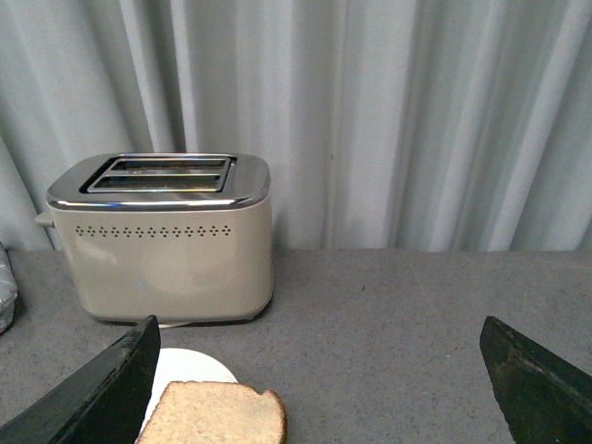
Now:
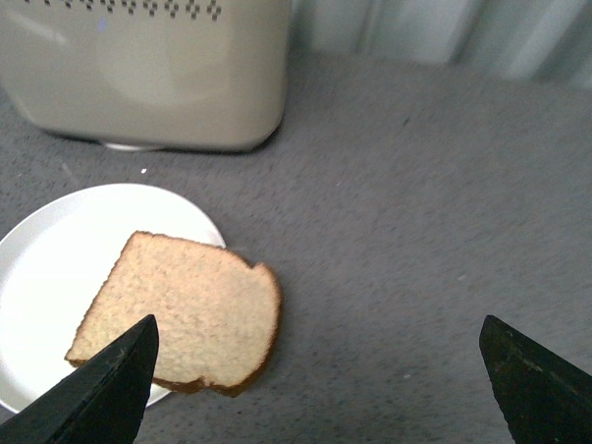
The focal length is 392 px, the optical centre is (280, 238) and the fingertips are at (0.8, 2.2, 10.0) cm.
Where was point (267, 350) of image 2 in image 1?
out of view
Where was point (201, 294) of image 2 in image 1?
[224, 418]
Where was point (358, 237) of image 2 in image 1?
[340, 371]
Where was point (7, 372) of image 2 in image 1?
out of view
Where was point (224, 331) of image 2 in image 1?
[244, 442]
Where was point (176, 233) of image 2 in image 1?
[201, 379]
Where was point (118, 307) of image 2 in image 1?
[159, 438]
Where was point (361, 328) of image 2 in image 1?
[352, 440]
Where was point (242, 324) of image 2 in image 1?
[257, 435]
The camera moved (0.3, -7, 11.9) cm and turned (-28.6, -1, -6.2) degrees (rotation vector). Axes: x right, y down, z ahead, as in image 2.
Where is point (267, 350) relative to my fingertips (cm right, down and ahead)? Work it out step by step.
Match in image 1: out of view, so can't triangulate
Depth ≈ 24.6 cm
Right of the camera = (x − centre x) × depth ÷ focal length = (267 − 280) × 24.6 ÷ 392 = -0.8 cm
Down from the camera = (y − centre y) × depth ÷ focal length = (350 − 238) × 24.6 ÷ 392 = 7.0 cm
From the fingertips = (right, down, depth) − fingertips = (-0.8, 7.0, 24.6) − (0.8, 2.2, 10.0) = (-1.6, 4.8, 14.6) cm
Is that point where the fingertips would close? no
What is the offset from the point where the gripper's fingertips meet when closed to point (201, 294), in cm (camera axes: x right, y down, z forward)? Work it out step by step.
Match in image 1: (224, 418)
Lens distortion: small
Corrected for the turn = (224, 418) rotated by (28.6, 1, 6.2) degrees = (228, 205)
Shift in y = 205 − 294 = -89 px
Pixels from centre = 205 − 238 = -33 px
Depth = (focal length × move down − pixels from centre × move ahead) ÷ shift = (392 × (-7) − (-33) × 11.9) ÷ (-89) = (-2744 − (-392.7)) ÷ (-89) = -2351.3 ÷ (-89) = 26.4 cm
Right of the camera = (x − centre x) × depth ÷ focal length = (201 − 280) × 26.4 ÷ 392 = -5.3 cm
Down from the camera = (y − centre y) × depth ÷ focal length = (294 − 238) × 26.4 ÷ 392 = 3.8 cm
From the fingertips = (right, down, depth) − fingertips = (-5.3, 3.8, 26.4) − (0.8, 2.2, 10.0) = (-6.1, 1.6, 16.4) cm
Is that point where the fingertips would close? no
